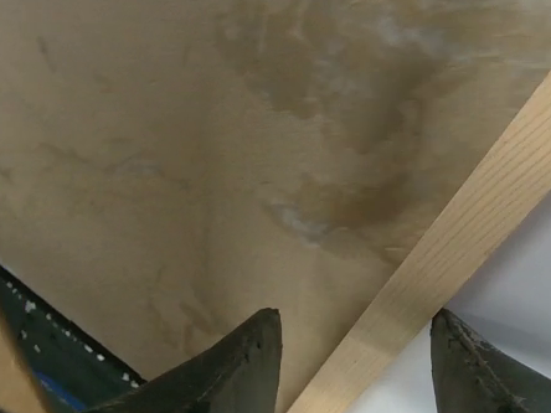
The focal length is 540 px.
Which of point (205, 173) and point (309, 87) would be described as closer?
point (309, 87)

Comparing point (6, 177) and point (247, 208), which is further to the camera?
point (6, 177)

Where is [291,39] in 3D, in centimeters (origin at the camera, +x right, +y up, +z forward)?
(0.5, 4.4, 14.4)

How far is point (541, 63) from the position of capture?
0.110 meters

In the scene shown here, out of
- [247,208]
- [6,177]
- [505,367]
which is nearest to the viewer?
[505,367]

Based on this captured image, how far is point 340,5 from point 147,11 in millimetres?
65

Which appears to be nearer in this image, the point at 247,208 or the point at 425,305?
the point at 425,305

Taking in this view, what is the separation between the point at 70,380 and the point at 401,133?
0.270 metres

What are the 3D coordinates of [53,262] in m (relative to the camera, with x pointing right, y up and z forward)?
(-0.102, -0.027, 0.270)

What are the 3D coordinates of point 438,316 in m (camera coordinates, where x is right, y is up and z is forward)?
(0.042, -0.029, 0.134)

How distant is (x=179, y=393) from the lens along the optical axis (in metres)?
0.087

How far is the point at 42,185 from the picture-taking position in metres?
0.245

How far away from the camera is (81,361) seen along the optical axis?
1.020 ft

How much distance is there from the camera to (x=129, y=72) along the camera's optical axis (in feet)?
0.606

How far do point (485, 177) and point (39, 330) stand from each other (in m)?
0.278

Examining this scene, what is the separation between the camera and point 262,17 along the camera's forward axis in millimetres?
147

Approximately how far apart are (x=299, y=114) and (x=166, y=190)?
0.068 meters

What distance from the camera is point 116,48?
0.183 meters

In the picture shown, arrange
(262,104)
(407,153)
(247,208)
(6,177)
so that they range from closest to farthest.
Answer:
(407,153) < (262,104) < (247,208) < (6,177)

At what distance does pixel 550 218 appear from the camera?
0.402 ft

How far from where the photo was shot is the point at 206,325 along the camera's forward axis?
0.224 metres

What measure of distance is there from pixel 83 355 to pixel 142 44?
0.194 m
